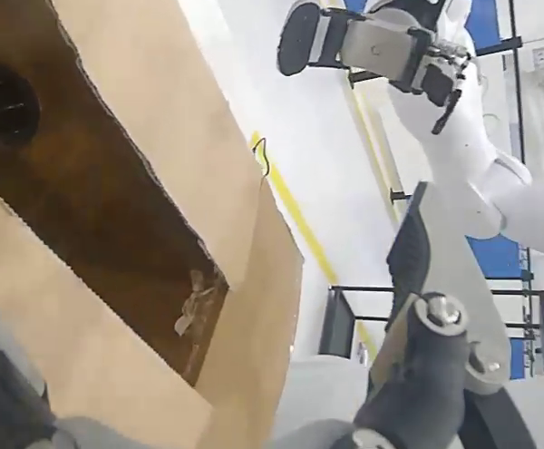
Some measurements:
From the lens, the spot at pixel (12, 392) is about 6.6 cm away.
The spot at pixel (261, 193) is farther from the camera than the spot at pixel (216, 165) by 7.7 cm.
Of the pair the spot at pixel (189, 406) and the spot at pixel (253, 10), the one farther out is the spot at pixel (253, 10).
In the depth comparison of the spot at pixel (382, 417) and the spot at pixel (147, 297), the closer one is the spot at pixel (382, 417).
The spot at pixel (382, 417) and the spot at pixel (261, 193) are 28.4 cm apart.
